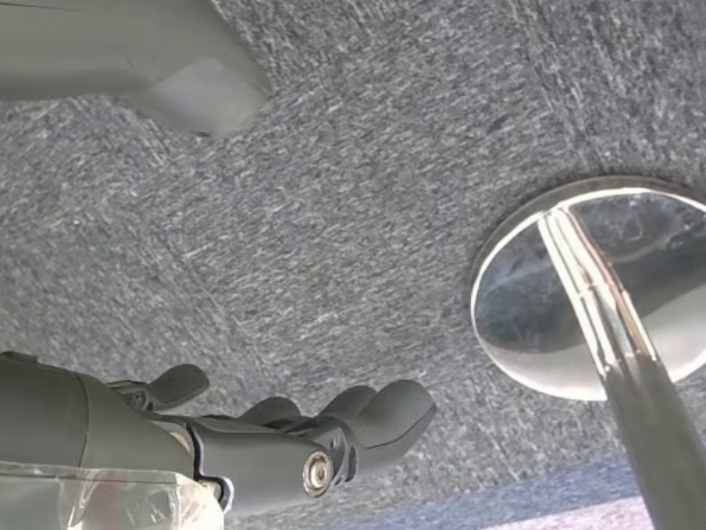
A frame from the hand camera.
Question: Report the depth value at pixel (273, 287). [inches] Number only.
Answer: 30.9

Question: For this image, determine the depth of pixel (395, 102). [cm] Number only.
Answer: 65.4

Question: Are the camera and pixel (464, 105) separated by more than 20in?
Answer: yes

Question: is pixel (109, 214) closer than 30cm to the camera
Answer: no

